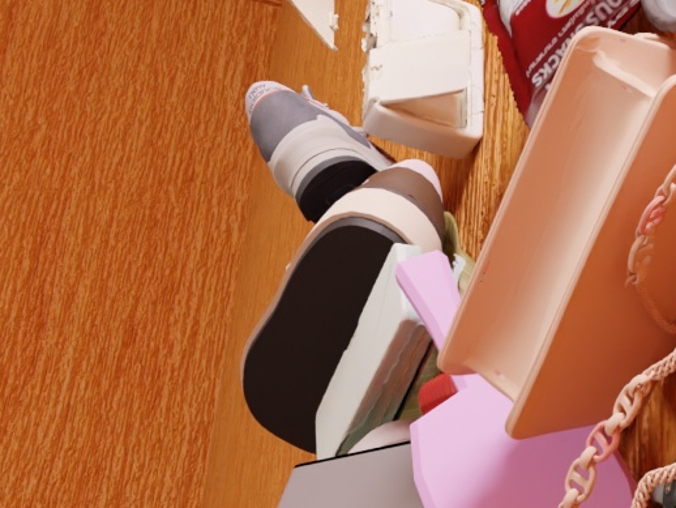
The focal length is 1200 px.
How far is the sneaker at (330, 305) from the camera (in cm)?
91.6
